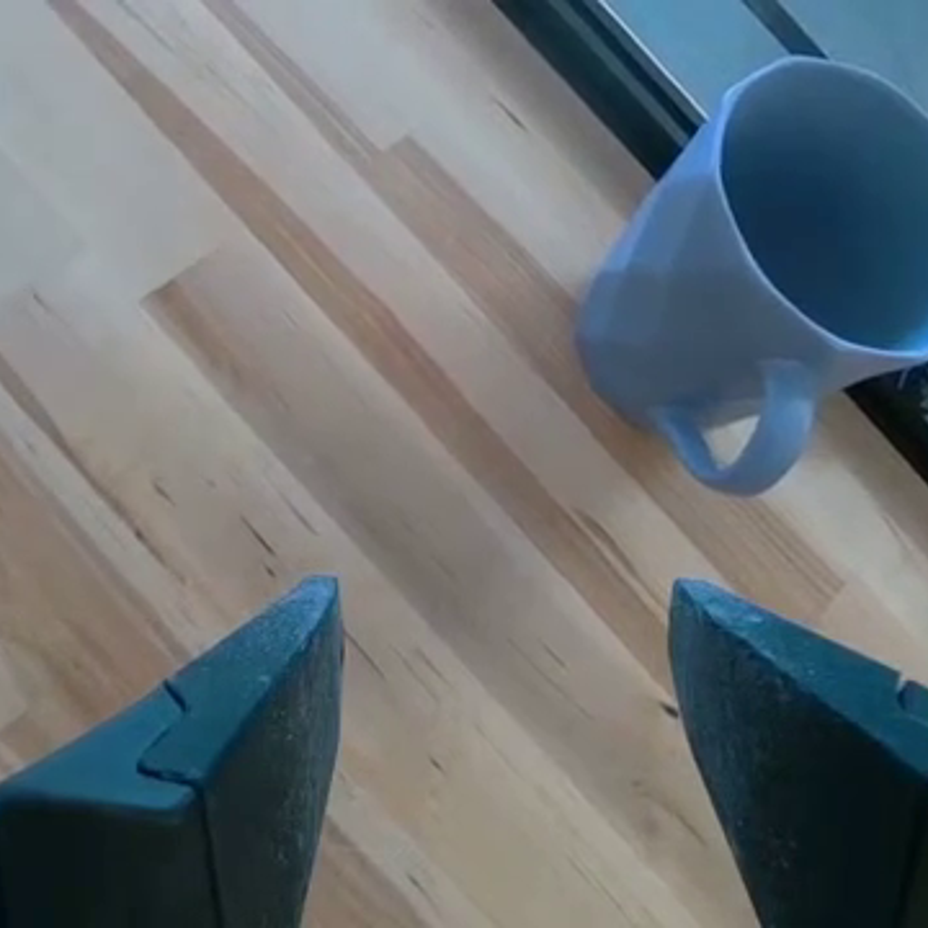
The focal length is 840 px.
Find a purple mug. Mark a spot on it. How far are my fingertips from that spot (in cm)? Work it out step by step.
Where the fingertips would meet: at (519, 609), depth: about 10.9 cm
Purple mug: at (802, 259), depth: about 27.0 cm
Ahead = object depth - fingertip depth = 27.0 - 10.9 = 16.1 cm
Right of the fingertips: about 10.8 cm
Down from the fingertips: about -8.6 cm
Total distance = sqrt(ahead^2 + right^2 + down^2) = sqrt(16.1^2 + 10.8^2 + (-8.6)^2) = 21.2 cm
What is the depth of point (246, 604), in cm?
24.3
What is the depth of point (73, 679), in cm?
22.5
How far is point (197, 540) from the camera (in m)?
0.243
